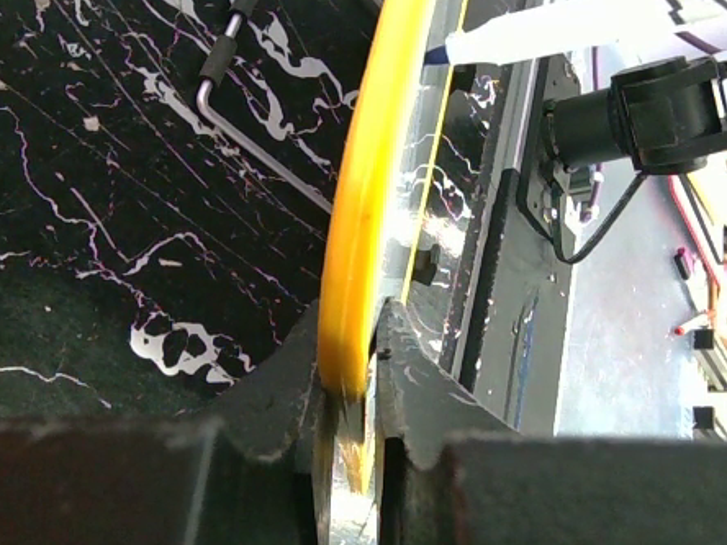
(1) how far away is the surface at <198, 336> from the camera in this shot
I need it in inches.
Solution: Roughly 11.1 inches from the viewpoint.
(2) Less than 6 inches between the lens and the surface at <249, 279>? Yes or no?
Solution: no
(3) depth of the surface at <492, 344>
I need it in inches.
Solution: Somewhere near 18.3 inches.
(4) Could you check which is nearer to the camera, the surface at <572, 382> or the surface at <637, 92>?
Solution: The surface at <637, 92> is closest.
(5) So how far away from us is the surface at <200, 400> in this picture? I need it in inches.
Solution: Somewhere near 11.0 inches.
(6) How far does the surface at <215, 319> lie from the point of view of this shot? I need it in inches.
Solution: Roughly 11.4 inches from the viewpoint.
